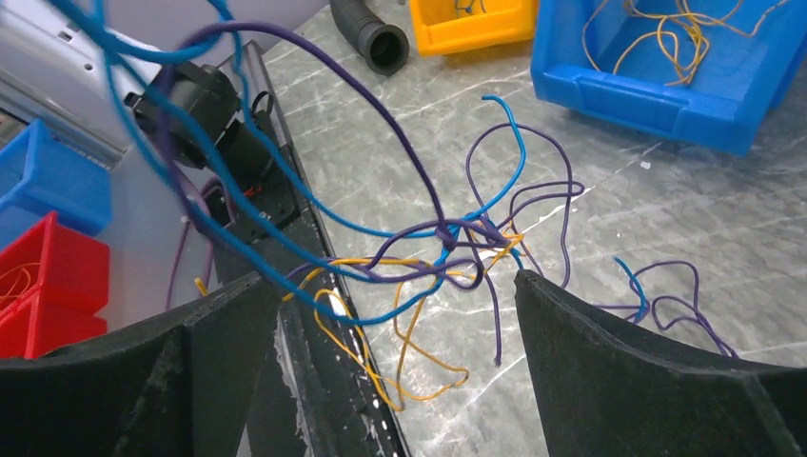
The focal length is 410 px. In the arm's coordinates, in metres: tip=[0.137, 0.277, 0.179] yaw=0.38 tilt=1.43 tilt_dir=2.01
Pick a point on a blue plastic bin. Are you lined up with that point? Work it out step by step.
Blue plastic bin: at (707, 113)
Spot straight below the gripper: (505, 371)
Gap right in the image ≈ 0.153 m
Gap up in the image ≈ 0.126 m
Image right, in the arm's axes = (cos(yaw), sin(yaw)) = (cos(0.38), sin(0.38)) = (0.929, 0.371)
Image up, in the arm's axes = (-sin(yaw), cos(yaw)) = (-0.371, 0.929)
Move = gap right × image right + gap up × image up = 0.153 × (0.929, 0.371) + 0.126 × (-0.371, 0.929) = (0.095, 0.174) m
Target = tip + move = (0.137, 0.277) + (0.095, 0.174) = (0.232, 0.451) m
Distance to move = √(0.095² + 0.174²) = 0.198 m
Lined up (within 0.02 m)? 0.198 ≥ 0.02, so no
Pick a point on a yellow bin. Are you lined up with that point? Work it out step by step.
Yellow bin: at (461, 26)
Spot straight below the gripper: (505, 371)
Gap right in the image ≈ 0.006 m (measured in the arm's xy plane; from this camera angle, the point appears left of the landing spot)
Gap up in the image ≈ 0.315 m
Image right, in the arm's axes = (cos(yaw), sin(yaw)) = (cos(0.38), sin(0.38)) = (0.929, 0.371)
Image up, in the arm's axes = (-sin(yaw), cos(yaw)) = (-0.371, 0.929)
Move = gap right × image right + gap up × image up = 0.006 × (0.929, 0.371) + 0.315 × (-0.371, 0.929) = (-0.111, 0.295) m
Target = tip + move = (0.137, 0.277) + (-0.111, 0.295) = (0.026, 0.572) m
Distance to move = √((-0.111)² + 0.295²) = 0.315 m
Lined up (within 0.02 m)? 0.315 ≥ 0.02, so no
